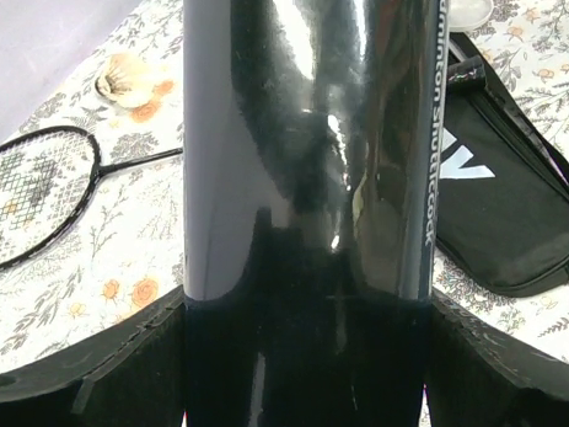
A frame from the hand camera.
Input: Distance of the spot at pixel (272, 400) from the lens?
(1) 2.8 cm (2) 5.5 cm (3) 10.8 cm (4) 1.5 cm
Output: (3) 10.8 cm
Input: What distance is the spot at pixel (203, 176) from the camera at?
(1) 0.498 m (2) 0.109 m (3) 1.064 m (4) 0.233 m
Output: (2) 0.109 m
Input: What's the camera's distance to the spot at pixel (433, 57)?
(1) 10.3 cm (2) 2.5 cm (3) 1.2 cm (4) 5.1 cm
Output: (1) 10.3 cm
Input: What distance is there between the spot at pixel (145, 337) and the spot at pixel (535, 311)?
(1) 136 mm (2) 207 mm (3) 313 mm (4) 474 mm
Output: (3) 313 mm
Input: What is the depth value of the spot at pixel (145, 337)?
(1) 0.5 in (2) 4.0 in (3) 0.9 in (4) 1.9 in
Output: (2) 4.0 in
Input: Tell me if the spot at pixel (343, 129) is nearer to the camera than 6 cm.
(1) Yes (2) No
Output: (2) No
